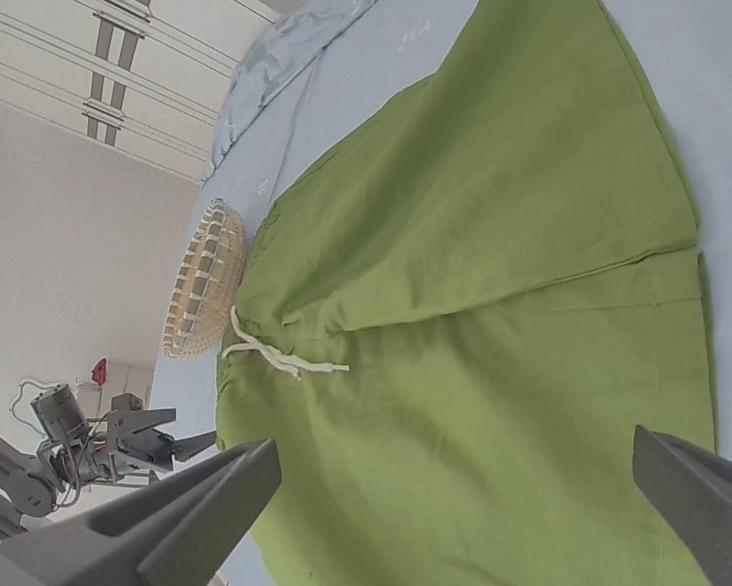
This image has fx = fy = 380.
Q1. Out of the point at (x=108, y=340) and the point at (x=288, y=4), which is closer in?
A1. The point at (x=288, y=4).

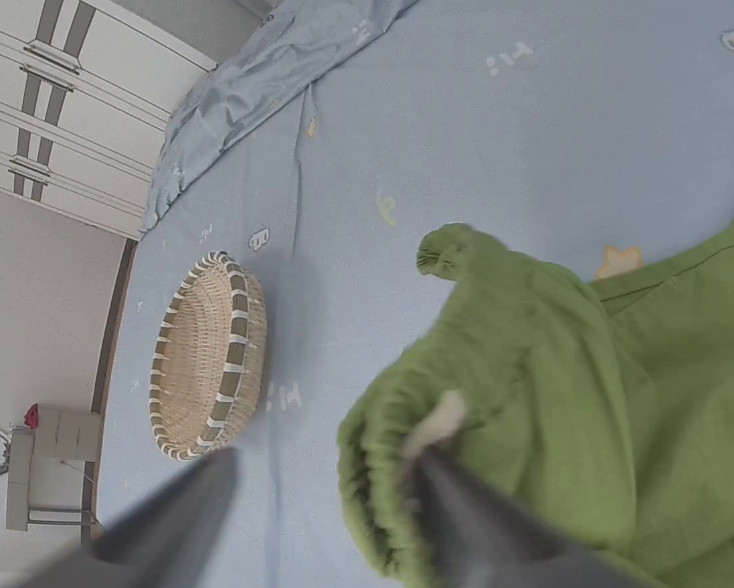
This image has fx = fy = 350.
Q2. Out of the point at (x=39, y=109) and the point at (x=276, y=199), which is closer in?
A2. The point at (x=276, y=199).

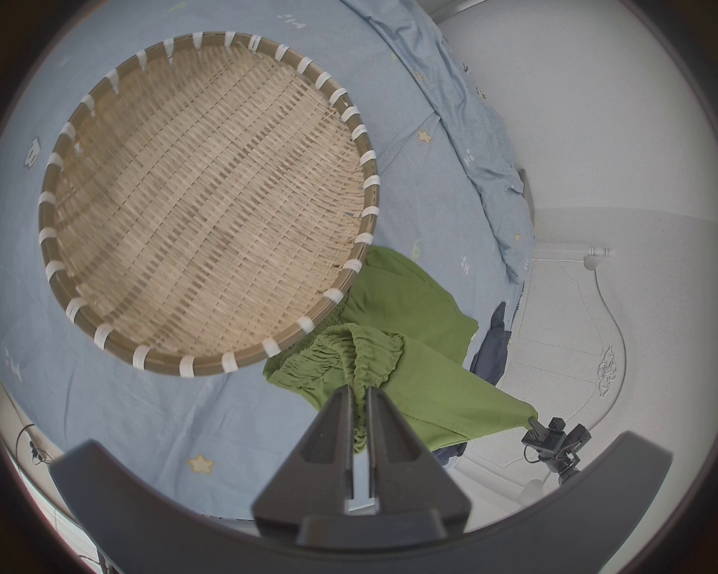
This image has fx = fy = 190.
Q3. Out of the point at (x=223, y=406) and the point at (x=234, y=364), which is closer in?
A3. The point at (x=234, y=364).

